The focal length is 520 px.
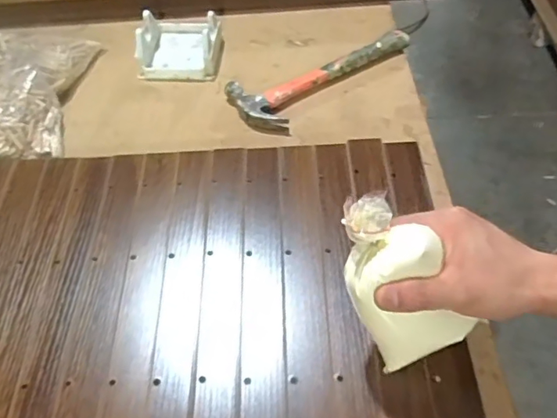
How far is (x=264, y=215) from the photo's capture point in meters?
0.55

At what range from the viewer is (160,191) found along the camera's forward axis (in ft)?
1.87

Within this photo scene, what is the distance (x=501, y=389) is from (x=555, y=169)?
4.710 ft

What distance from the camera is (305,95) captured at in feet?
2.29

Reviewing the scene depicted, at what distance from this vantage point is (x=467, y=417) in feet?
1.39

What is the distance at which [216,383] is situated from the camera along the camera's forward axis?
44.9 cm

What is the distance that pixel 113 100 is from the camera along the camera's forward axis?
69.4cm

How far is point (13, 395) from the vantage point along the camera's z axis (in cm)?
44.1

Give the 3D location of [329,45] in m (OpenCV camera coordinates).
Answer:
(0.072, -0.232, 0.744)

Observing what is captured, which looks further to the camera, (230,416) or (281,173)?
(281,173)

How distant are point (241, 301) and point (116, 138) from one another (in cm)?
30.0

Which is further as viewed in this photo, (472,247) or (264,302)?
(264,302)

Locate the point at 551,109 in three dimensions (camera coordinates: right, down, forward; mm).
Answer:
(921, -336, 1828)

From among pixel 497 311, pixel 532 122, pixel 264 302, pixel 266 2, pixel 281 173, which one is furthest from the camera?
pixel 532 122

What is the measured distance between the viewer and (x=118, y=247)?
0.53 metres

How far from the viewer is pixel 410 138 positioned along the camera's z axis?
0.64 meters

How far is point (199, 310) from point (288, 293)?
0.279 ft

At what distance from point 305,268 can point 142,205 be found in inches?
7.48

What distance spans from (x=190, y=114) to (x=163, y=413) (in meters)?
0.38

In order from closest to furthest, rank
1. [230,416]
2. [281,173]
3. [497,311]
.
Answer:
[497,311] → [230,416] → [281,173]

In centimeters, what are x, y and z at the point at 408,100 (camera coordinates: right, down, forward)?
(16.5, -13.8, 67.3)

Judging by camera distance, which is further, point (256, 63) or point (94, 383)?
point (256, 63)

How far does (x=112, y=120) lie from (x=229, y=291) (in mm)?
317
